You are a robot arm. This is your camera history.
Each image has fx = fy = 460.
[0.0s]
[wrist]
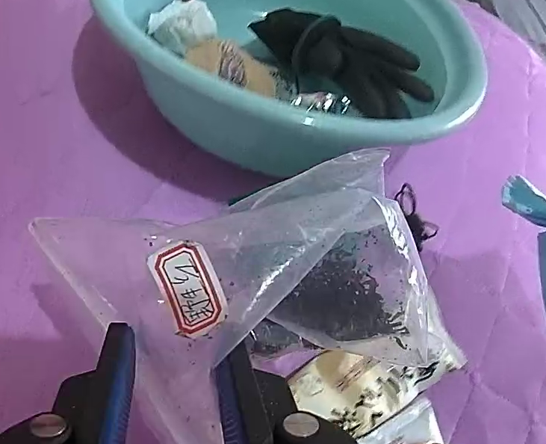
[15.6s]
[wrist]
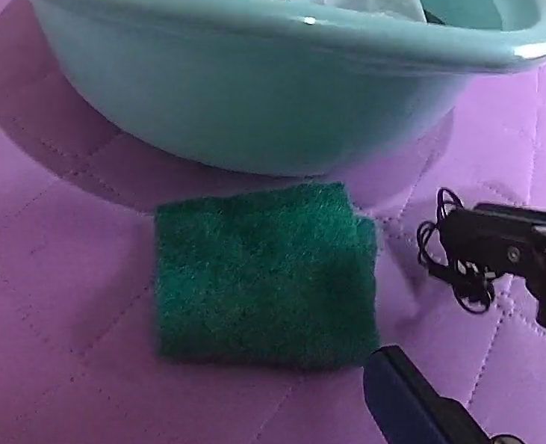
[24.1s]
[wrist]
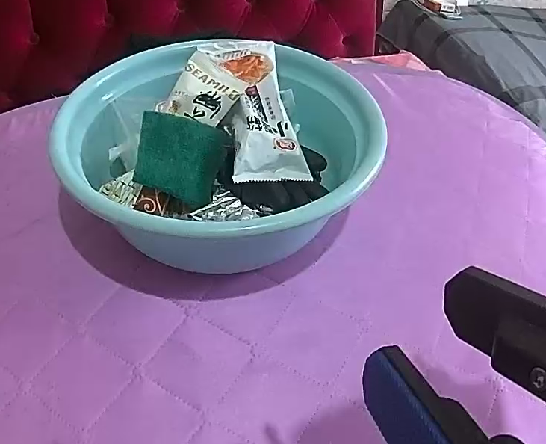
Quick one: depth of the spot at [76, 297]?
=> roughly 327 millimeters
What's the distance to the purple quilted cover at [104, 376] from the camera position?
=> roughly 286 millimeters
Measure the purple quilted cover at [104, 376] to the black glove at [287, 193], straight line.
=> roughly 195 millimeters
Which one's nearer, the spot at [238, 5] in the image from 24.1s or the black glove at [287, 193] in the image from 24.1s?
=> the black glove at [287, 193] in the image from 24.1s
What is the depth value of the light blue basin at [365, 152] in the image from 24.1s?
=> roughly 341 millimeters
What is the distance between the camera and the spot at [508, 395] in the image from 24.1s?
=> roughly 292 millimeters
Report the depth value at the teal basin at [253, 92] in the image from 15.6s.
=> roughly 123 millimeters
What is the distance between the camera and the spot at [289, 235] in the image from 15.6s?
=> roughly 158 millimeters
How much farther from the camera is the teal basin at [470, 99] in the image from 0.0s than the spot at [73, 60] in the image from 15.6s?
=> 104 millimeters
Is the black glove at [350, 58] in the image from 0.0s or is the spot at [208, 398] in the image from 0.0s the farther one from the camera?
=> the black glove at [350, 58] in the image from 0.0s
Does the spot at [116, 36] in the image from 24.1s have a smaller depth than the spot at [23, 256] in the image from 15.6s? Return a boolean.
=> false
